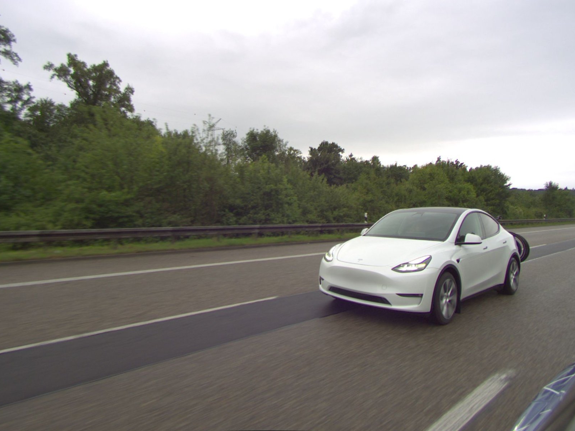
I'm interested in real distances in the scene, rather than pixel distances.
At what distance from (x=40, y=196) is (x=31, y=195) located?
0.34 meters

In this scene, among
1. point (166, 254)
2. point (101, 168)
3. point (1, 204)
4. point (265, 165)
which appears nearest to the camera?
point (166, 254)

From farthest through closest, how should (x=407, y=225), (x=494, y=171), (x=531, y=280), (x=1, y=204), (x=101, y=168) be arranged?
(x=494, y=171) → (x=101, y=168) → (x=1, y=204) → (x=531, y=280) → (x=407, y=225)

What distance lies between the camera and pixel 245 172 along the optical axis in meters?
20.2

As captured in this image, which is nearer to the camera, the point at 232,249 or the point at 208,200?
the point at 232,249

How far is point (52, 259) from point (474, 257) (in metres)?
10.2

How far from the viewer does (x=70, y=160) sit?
1706 cm

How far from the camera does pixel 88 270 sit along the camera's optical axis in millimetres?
8335

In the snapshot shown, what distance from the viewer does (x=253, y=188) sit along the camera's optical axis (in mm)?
20448

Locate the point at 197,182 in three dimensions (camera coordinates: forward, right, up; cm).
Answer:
(1733, -444, 158)

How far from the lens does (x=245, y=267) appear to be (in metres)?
9.14

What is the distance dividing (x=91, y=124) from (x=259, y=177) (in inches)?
356

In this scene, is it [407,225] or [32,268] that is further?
[32,268]

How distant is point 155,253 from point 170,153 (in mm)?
6357

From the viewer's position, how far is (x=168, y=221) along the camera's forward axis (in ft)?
51.7

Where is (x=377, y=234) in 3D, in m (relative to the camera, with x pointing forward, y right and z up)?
(6.41, 1.58, -0.32)

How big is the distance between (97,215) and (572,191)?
83155 millimetres

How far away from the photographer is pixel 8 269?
26.6 feet

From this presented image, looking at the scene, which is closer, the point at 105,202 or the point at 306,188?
the point at 105,202

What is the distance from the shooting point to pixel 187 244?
12.9 meters

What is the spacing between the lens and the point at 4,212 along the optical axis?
1239cm

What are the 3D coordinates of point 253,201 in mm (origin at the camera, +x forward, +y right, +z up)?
(19926, -1915, 753)

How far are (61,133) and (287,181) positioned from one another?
2260 centimetres
